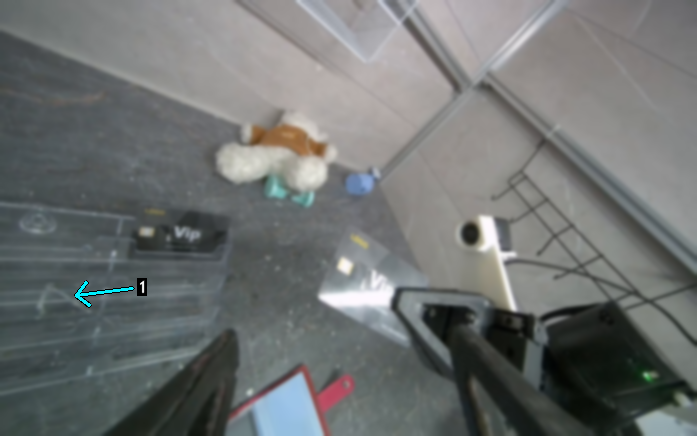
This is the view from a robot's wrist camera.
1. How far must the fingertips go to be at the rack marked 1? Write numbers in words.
thirty-two centimetres
